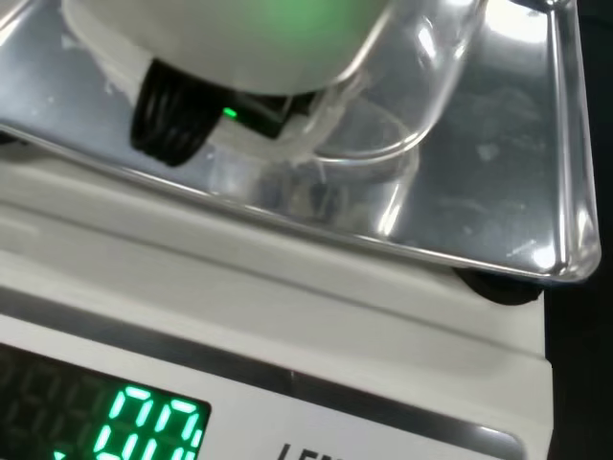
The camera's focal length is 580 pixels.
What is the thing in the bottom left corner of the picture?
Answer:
A digital display
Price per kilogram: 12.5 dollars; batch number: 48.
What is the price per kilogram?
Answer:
The price is 12.5 dollars per kilogram.
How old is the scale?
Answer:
Can't tell from the photo.
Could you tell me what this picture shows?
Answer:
A close, slightly blurry view of a white digital scale with a shiny metal tray, a clear plastic item on it and a pale gripper-like device above.
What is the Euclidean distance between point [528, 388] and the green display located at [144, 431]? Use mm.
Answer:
94 mm.
